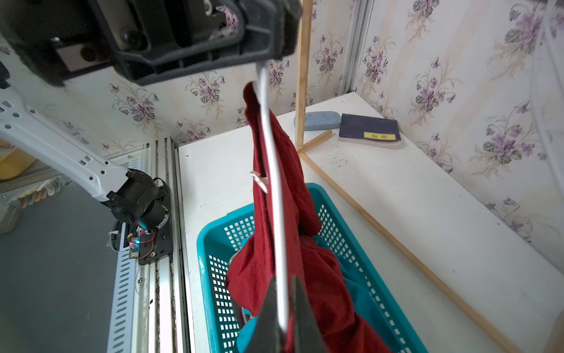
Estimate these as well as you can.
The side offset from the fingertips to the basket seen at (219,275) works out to one hundred nineteen millimetres to the left.
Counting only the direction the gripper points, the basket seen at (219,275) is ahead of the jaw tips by one hundred eighty-one millimetres.
